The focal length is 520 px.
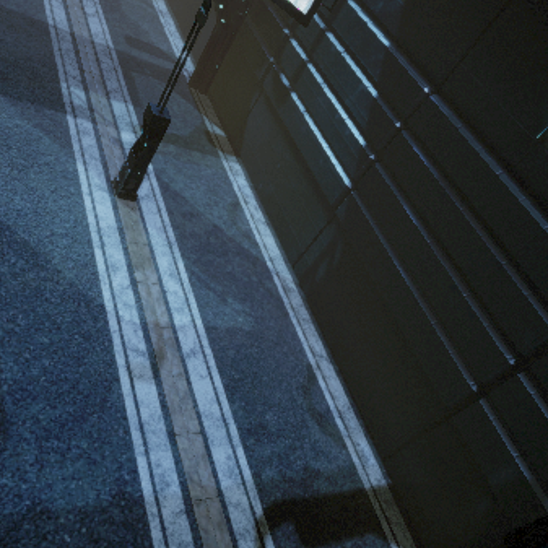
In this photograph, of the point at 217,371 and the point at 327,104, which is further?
the point at 327,104

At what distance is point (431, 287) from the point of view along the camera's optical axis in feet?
36.8

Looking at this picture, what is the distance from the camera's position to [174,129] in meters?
17.2

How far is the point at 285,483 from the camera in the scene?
10.0m

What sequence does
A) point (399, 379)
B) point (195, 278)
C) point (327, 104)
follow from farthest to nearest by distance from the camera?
point (327, 104) → point (195, 278) → point (399, 379)

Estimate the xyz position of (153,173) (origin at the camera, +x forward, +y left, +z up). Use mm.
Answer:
(14872, 3443, 2801)

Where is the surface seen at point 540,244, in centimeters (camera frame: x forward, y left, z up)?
(955, -473, 48)

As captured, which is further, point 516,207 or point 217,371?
point 217,371

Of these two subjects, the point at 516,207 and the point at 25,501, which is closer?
the point at 25,501

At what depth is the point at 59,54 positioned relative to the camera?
16.5 metres

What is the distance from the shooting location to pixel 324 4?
50.2 ft

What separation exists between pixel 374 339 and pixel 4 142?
32.8ft

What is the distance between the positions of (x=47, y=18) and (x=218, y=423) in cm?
1510

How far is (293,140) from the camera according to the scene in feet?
51.8

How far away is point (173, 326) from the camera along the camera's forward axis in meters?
11.3

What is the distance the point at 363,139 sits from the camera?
532 inches

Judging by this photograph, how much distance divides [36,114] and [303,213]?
300 inches

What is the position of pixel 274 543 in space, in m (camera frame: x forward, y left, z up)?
(8.97, 0.01, -4.85)

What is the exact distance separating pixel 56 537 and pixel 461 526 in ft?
24.9

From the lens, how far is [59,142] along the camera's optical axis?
13509 mm

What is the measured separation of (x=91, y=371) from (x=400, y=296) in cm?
679

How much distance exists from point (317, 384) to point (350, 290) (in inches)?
101

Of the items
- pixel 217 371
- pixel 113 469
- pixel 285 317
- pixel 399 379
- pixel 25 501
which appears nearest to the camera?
pixel 25 501
